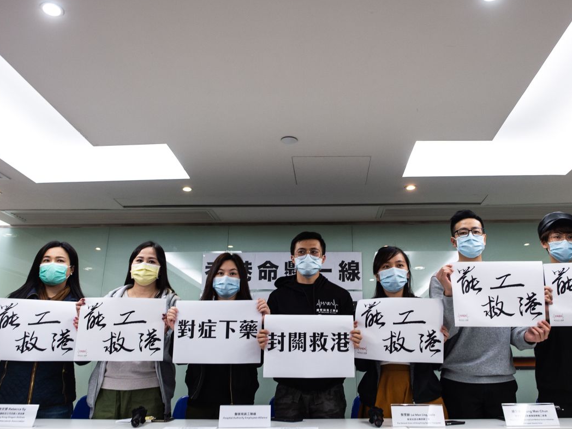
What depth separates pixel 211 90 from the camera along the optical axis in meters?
2.45

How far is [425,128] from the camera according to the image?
281 cm

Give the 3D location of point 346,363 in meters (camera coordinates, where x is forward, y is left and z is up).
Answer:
(1.84, -0.26, -0.63)

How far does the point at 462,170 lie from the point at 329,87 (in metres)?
1.61

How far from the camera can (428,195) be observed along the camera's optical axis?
3.85 m

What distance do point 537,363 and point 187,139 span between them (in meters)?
2.46

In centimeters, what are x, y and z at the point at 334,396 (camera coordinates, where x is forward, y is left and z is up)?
(212, -24, -89)

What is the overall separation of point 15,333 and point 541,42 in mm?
2800

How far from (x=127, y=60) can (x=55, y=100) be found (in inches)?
26.2

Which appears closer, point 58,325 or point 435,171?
point 58,325

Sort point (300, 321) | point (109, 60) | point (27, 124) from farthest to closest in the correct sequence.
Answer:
1. point (27, 124)
2. point (109, 60)
3. point (300, 321)

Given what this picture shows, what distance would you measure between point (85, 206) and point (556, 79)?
13.2 feet

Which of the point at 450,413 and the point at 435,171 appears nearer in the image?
the point at 450,413

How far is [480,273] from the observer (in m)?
1.84

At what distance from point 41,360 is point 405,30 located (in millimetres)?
2242

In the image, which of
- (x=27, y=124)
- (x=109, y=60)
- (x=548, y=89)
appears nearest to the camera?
(x=109, y=60)

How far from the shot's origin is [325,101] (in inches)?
99.9

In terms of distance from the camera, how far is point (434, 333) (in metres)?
1.86

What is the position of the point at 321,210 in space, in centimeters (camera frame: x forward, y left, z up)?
(425, -36, 4)

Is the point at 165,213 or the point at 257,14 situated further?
the point at 165,213

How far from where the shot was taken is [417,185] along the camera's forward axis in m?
3.64

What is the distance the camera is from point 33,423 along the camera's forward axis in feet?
5.32

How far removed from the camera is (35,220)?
467 centimetres
